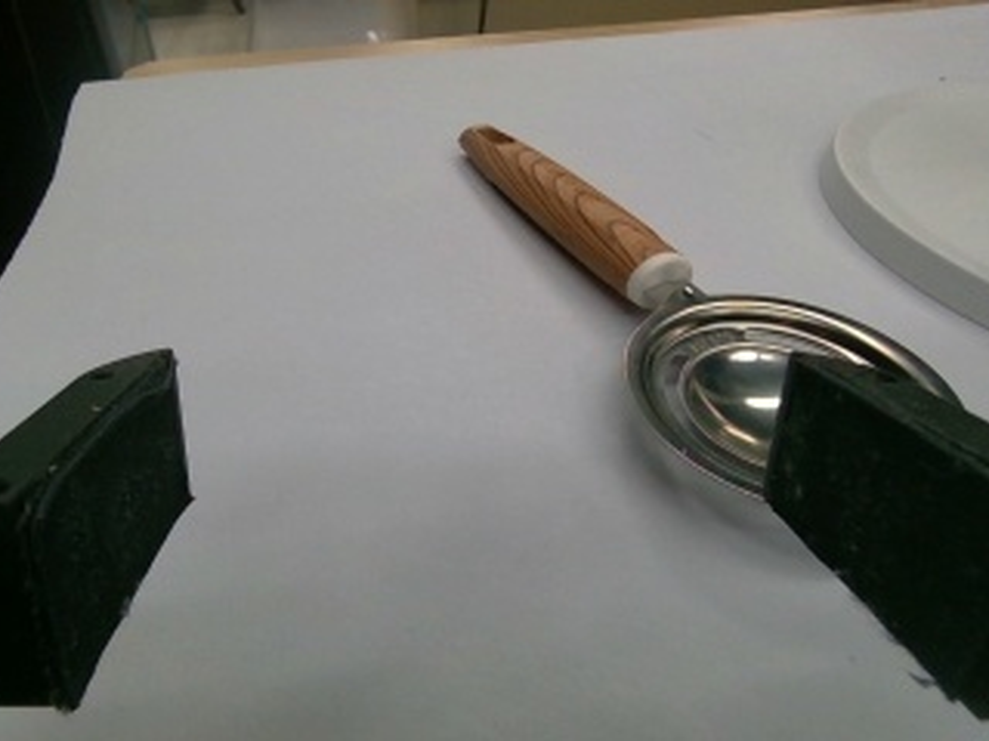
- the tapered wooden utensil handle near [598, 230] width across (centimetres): 2.0
